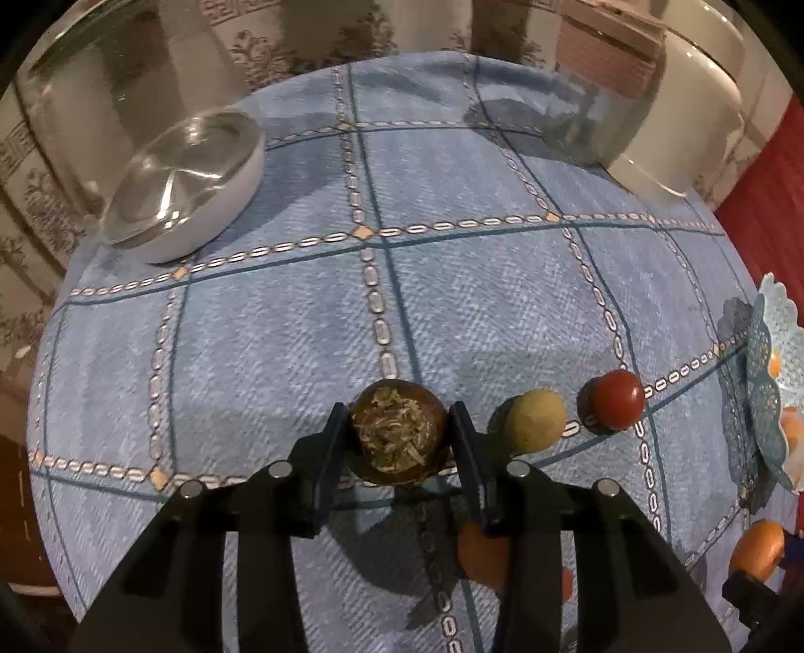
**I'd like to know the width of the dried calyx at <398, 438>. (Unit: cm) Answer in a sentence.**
To grasp the dried calyx at <398, 438>, the gripper must open about 3.5 centimeters.

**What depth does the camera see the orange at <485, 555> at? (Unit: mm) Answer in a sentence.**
Seen from the camera, the orange at <485, 555> lies at a depth of 85 millimeters.

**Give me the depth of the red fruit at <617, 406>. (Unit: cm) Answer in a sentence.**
Along the camera's viewing axis, the red fruit at <617, 406> is 11.6 centimeters out.

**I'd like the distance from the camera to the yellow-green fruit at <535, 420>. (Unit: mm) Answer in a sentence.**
In camera coordinates, the yellow-green fruit at <535, 420> has a depth of 112 millimeters.

